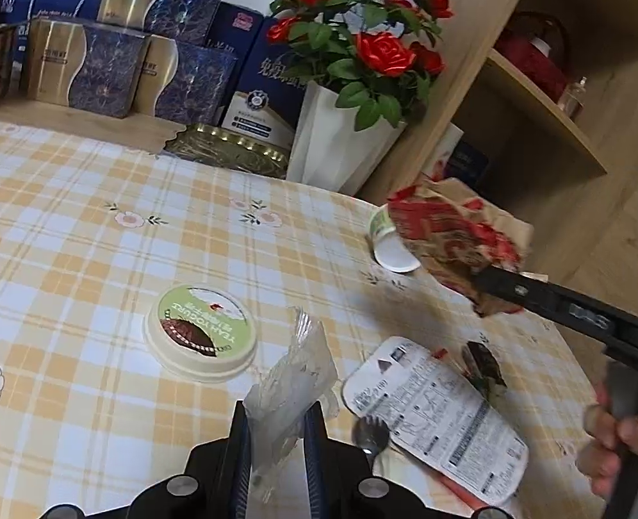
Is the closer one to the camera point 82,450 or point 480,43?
point 82,450

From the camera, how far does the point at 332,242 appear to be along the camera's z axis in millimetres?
516

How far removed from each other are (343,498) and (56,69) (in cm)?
78.9

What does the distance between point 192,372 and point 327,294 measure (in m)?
0.195

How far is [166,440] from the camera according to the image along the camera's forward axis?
0.206m

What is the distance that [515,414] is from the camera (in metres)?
0.405

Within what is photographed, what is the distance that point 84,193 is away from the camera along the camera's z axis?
0.360 m

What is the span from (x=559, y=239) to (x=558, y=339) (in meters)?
0.223

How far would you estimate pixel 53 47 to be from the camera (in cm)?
52.1

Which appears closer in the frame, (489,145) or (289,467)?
(289,467)

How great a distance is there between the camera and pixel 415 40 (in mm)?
611

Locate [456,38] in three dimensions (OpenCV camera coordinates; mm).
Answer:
(240, -381, 568)

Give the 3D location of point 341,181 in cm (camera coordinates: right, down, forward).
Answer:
(3.8, -13.1, 64.8)

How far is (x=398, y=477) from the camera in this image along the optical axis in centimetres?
26.2

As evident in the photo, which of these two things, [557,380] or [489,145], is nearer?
[557,380]

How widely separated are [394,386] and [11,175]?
0.445 m

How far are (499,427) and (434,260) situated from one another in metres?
0.156

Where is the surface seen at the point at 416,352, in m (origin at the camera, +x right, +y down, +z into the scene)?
(0.091, 0.083, 0.351)

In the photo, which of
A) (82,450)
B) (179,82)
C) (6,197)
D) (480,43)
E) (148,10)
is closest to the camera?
(82,450)

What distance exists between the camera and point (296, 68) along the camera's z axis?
0.567m

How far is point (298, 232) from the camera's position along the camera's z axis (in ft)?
1.625

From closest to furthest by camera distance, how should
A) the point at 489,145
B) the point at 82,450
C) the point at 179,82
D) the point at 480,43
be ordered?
the point at 82,450 < the point at 480,43 < the point at 179,82 < the point at 489,145

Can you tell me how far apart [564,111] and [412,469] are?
790mm
